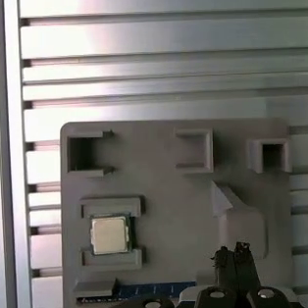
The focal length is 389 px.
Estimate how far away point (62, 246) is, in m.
0.361
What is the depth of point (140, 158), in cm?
36.9
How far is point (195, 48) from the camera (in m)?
0.384
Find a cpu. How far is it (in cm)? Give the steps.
Location: (108, 234)
Opposite edges: (90, 236), (128, 234)
Size in pixels = √((128 - 90)² + (236 - 234)²) = 38 px
Actual size ≈ 3.4 cm
Distance = focal length · actual size / size in pixels = 389 · 3.4 / 38 = 34.8 cm
